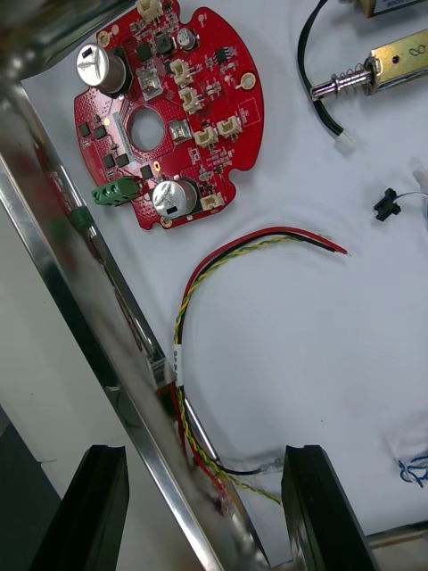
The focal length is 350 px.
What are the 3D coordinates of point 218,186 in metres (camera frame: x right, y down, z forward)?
(0.006, -0.044, 0.156)

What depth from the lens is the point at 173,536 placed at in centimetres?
22.3

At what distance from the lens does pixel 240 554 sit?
201mm

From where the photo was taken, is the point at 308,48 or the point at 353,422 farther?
the point at 353,422

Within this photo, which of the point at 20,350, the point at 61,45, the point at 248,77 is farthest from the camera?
the point at 20,350

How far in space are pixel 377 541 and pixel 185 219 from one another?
0.207m

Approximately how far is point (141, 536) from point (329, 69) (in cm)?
28.4

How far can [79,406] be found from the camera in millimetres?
212

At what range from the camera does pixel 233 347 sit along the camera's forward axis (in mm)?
186

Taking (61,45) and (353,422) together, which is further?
(353,422)

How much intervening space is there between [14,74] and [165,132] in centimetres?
7.9

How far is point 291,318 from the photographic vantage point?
7.01 inches

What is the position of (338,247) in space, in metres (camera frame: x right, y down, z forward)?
(0.062, -0.018, 0.165)

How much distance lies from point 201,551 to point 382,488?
4.16 inches

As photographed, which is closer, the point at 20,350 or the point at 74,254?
the point at 74,254

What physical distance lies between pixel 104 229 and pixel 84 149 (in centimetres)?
4.0

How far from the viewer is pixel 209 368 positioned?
191 mm

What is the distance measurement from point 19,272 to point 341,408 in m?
0.191

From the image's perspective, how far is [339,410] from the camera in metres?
0.187

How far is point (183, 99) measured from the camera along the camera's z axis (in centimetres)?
14.8

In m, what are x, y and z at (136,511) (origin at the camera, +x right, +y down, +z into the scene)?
(-0.044, 0.144, 0.222)

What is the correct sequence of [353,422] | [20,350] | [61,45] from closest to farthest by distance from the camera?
[61,45]
[353,422]
[20,350]

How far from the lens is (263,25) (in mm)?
149
